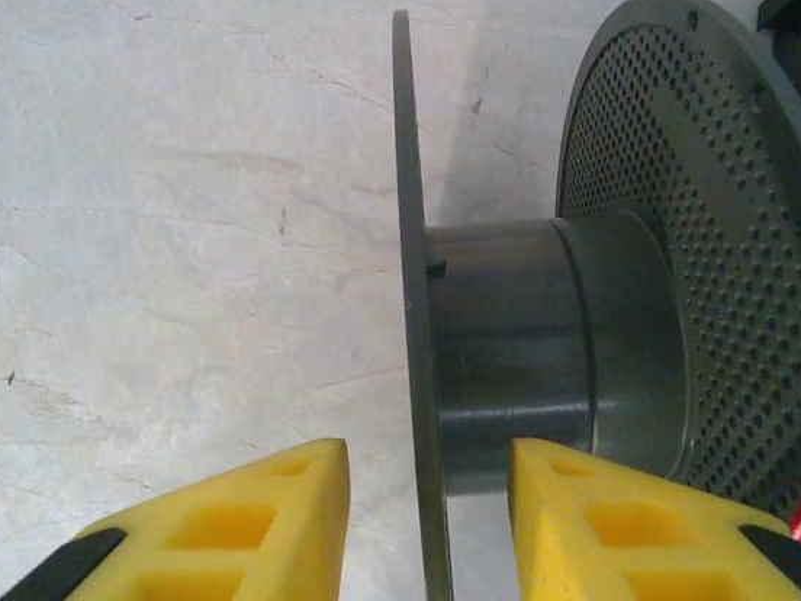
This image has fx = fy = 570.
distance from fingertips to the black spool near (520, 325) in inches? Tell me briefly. Something like 2 inches.
